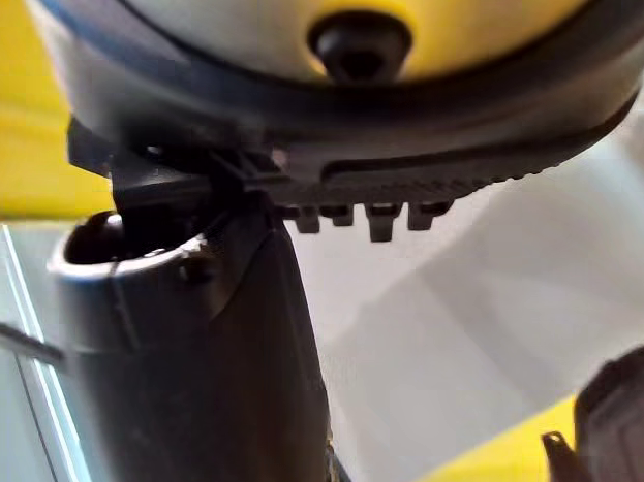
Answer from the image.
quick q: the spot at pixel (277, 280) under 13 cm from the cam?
Yes.
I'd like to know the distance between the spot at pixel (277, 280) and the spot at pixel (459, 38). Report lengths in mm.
About 54 mm.
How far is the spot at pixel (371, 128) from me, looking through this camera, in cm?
Somewhere near 5.4 cm.
